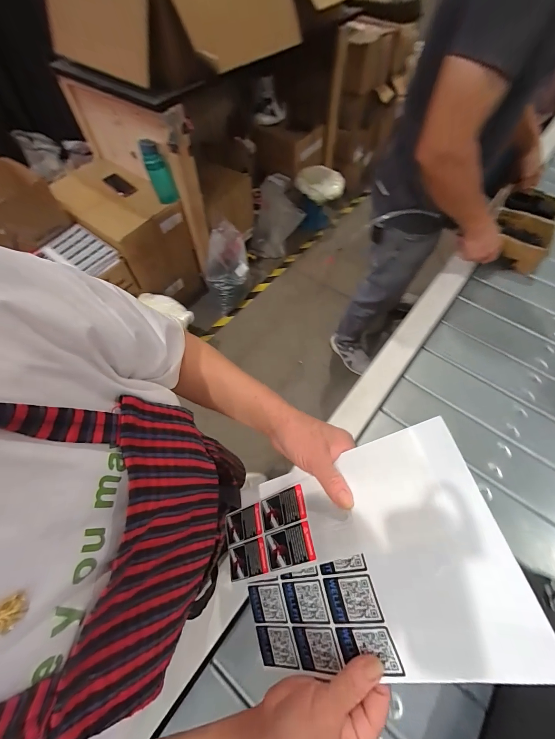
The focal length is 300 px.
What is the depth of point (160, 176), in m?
1.206
